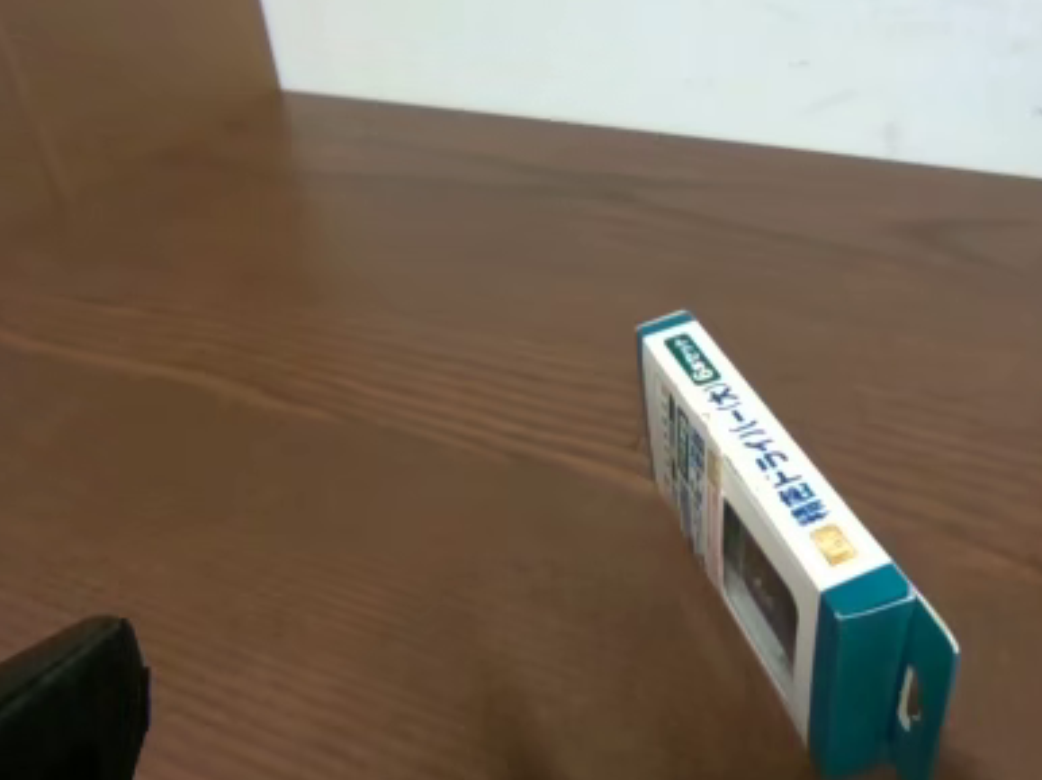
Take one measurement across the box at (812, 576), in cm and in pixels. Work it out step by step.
True size ~ 15.7 cm
Edges: (663, 319), (928, 777)
Size in pixels = sqrt((928 - 663)**2 + (777 - 319)**2) = 529 px
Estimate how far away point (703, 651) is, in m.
0.285
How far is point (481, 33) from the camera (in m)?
0.644
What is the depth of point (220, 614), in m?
0.298
